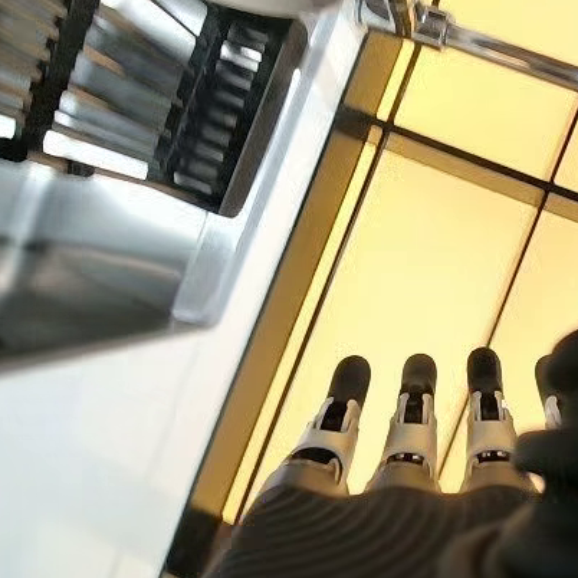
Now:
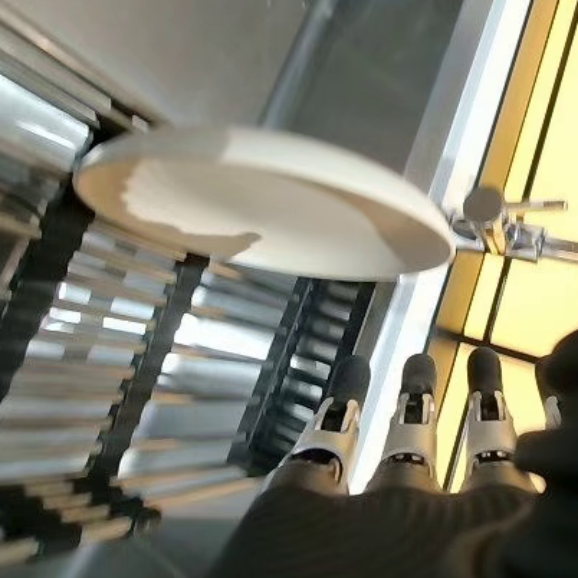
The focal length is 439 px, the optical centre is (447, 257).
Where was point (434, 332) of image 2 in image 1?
[343, 112]
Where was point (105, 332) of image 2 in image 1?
[17, 6]
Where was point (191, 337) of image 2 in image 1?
[102, 43]
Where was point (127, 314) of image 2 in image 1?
out of view
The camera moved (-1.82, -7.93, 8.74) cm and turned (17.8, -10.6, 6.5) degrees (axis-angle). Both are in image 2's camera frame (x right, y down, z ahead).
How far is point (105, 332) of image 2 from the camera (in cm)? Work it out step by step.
Match in image 1: (17, 6)
Lens distortion: too large to triangulate
Depth by eye: about 27.3 cm
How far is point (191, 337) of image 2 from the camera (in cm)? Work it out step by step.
Match in image 1: (102, 43)
Lens distortion: small
With the camera's turn undone = (102, 43) rotated by (-17.8, 10.6, -6.5) degrees = (227, 236)
Disparity in y = 236 - 337 = -101 px
Pixels from centre = 236 - 257 = -21 px
Depth = (focal length * move down - pixels from centre * move ahead) / disparity = (439 * (-7.93) - (-21) * 8.74) / (-101) = (-3481.27 - (-183.54)) / (-101) = -3297.73 / (-101) = 32.7 cm
